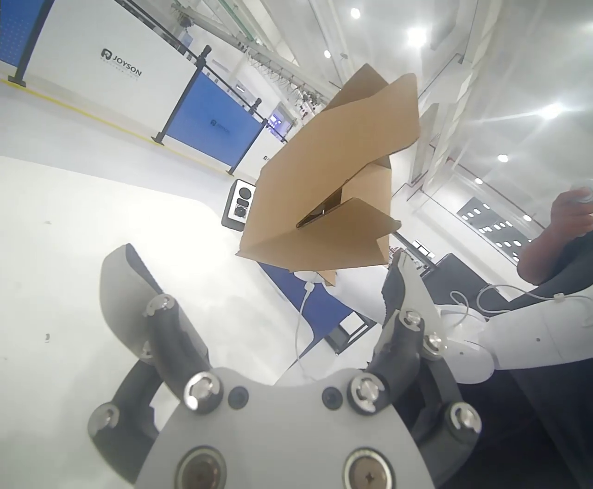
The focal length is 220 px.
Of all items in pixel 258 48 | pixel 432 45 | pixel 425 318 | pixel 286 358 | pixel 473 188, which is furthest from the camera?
pixel 473 188

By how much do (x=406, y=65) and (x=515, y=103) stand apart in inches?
98.07

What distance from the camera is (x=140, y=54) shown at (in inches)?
87.61

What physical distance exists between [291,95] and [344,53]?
1.74 meters

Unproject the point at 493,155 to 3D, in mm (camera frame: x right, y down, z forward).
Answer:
(5429, -2344, 5515)

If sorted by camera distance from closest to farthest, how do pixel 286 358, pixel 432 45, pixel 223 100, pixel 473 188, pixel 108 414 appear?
pixel 108 414
pixel 286 358
pixel 223 100
pixel 432 45
pixel 473 188

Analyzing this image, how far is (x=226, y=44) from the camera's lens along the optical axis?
5059mm

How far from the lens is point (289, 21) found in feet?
15.98

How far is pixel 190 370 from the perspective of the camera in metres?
0.06

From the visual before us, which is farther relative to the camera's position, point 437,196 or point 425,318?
point 437,196

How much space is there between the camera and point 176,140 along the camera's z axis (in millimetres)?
3154

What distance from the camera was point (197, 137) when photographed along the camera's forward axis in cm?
329.4

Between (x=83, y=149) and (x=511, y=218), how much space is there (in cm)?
912.4

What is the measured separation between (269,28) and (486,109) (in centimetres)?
567.7

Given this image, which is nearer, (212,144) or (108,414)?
(108,414)

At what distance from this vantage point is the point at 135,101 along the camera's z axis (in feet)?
8.30

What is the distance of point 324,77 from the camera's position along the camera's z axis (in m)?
5.86

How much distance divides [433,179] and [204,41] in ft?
24.53

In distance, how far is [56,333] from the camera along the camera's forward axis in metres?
0.24

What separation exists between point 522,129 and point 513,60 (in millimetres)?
1486

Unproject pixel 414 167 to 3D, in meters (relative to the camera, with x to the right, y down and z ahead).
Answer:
(4.051, -2.453, 6.971)

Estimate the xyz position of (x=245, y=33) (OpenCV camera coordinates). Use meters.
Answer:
(-1.072, -5.267, 5.234)

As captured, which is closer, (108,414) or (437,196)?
(108,414)
